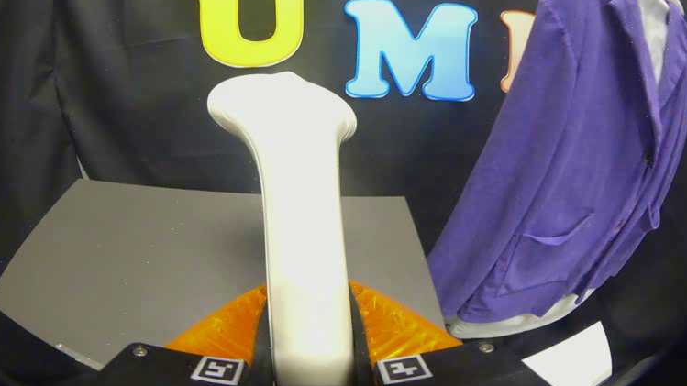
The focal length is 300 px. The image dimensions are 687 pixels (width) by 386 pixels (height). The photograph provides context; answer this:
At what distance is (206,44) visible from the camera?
0.601 metres

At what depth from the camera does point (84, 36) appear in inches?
18.94

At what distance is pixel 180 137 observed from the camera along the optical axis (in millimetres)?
736

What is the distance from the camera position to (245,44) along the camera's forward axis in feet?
2.037

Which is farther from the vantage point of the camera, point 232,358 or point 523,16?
point 523,16

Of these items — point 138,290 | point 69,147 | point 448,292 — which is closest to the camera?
point 138,290

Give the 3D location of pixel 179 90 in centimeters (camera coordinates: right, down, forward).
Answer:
(-42.6, -30.0, 65.5)

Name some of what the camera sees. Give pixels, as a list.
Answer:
- white shirt [653,23]
- single garment steamer [303,229]

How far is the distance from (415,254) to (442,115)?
1.896 feet

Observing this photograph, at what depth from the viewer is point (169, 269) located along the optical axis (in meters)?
0.287

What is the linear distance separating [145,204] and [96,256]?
11.6 cm

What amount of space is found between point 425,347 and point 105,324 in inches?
12.63

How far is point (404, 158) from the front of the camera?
33.71 inches

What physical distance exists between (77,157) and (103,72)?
327mm

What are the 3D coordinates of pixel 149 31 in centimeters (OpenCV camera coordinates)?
(-49.1, -46.5, 54.3)

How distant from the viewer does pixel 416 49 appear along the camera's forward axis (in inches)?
26.42

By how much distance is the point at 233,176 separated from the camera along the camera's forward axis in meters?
0.829

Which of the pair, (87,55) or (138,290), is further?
(87,55)
